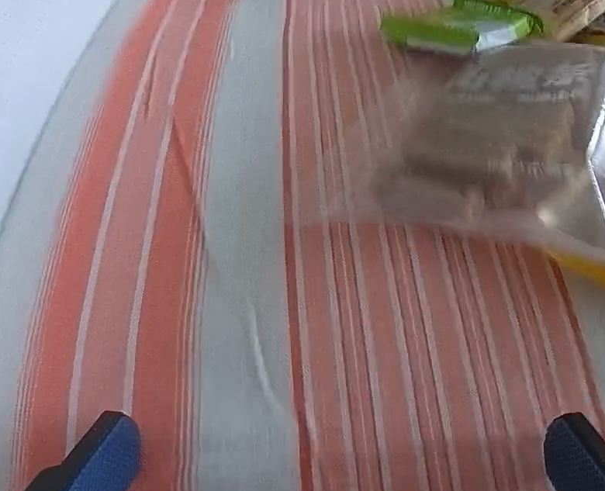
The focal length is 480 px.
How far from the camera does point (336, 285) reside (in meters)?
0.133

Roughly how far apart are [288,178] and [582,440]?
0.116 meters

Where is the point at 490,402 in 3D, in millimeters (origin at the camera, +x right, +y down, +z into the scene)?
(48, 40, 111)

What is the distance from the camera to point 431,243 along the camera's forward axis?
139 millimetres

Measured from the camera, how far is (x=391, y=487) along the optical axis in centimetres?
10.2

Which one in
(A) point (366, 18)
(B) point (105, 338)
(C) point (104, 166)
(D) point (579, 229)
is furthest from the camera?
(A) point (366, 18)

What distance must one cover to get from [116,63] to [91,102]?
29 millimetres

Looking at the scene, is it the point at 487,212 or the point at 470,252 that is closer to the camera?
the point at 487,212

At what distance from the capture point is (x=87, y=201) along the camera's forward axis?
15.6 cm

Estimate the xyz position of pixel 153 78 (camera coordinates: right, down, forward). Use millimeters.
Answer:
(-66, -73, 194)

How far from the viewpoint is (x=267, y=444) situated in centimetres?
10.9

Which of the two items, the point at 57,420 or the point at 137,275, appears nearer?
the point at 57,420

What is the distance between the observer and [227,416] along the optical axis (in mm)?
114

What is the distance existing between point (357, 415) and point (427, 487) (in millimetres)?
25

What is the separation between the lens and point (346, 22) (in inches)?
8.33

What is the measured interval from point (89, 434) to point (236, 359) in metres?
0.044

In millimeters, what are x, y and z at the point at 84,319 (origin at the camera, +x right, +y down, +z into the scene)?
(-65, 21, 131)

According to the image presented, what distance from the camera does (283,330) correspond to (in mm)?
126

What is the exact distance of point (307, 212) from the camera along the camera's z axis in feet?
0.485

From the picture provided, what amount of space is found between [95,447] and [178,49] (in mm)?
178

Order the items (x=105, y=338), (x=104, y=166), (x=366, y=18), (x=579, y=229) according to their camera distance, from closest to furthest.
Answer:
(x=579, y=229)
(x=105, y=338)
(x=104, y=166)
(x=366, y=18)

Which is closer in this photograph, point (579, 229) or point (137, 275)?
point (579, 229)

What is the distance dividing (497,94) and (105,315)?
0.138m
